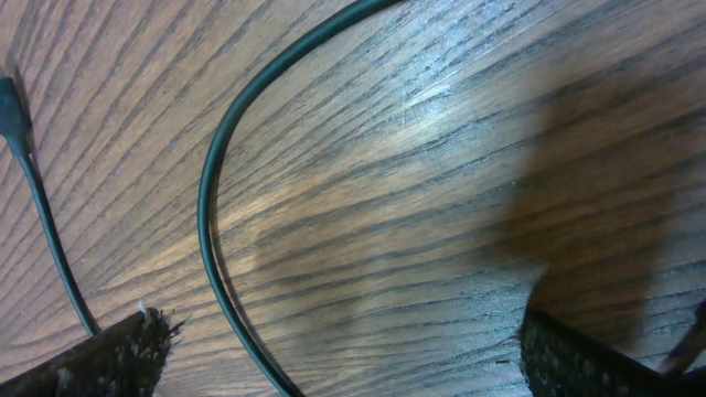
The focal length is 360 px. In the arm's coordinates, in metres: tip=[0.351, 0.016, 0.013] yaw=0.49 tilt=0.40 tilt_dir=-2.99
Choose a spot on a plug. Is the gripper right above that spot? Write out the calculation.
Plug: at (18, 130)
Spot straight below the gripper: (375, 287)
Gap right in the picture ≈ -0.167 m
Gap up in the picture ≈ 0.042 m
Picture right, in the arm's axes = (cos(yaw), sin(yaw)) = (cos(0.49), sin(0.49)) = (0.882, 0.471)
Picture up, in the arm's axes = (-sin(yaw), cos(yaw)) = (-0.471, 0.882)
Move = gap right × picture right + gap up × picture up = -0.167 × (0.882, 0.471) + 0.042 × (-0.471, 0.882) = (-0.167, -0.042) m
New position = tip + move = (0.351, 0.016) + (-0.167, -0.042) = (0.184, -0.026) m
Length of the move = √((-0.167)² + (-0.042)²) = 0.172 m
Lined up (within 0.02 m)? 0.172 ≥ 0.02, so no
